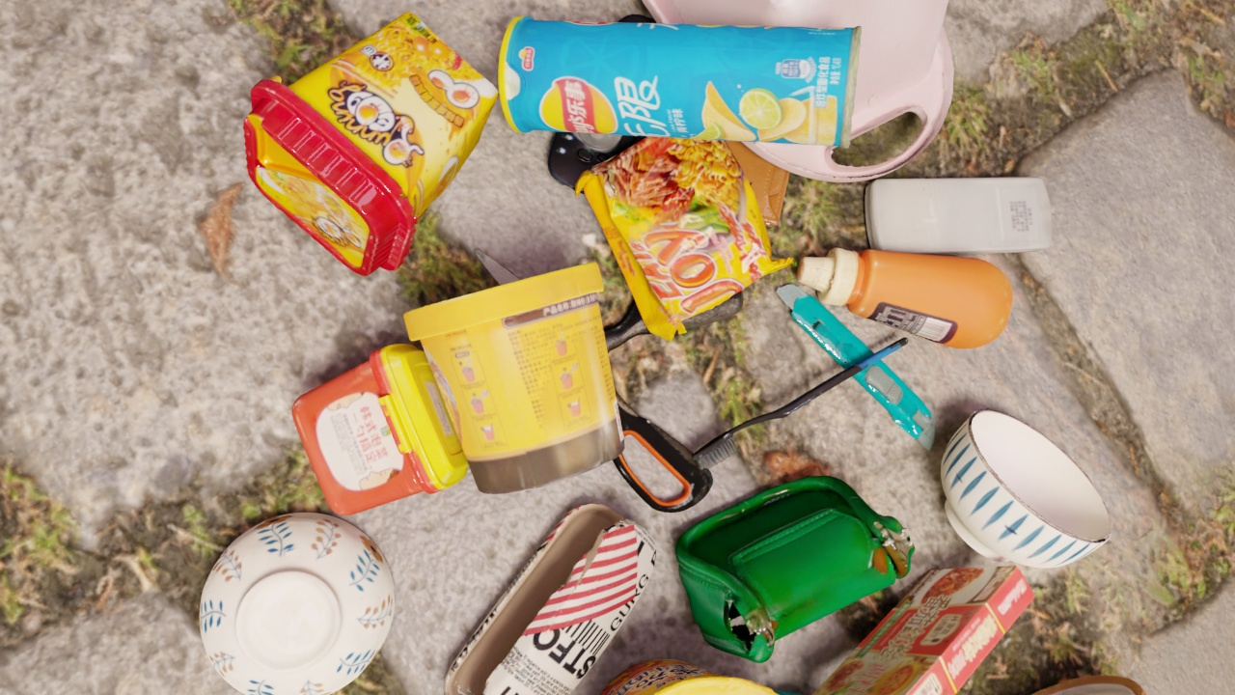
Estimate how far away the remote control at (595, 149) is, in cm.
61.8
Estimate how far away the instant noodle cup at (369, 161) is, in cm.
54.4
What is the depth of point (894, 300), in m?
0.603
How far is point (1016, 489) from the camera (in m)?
0.589
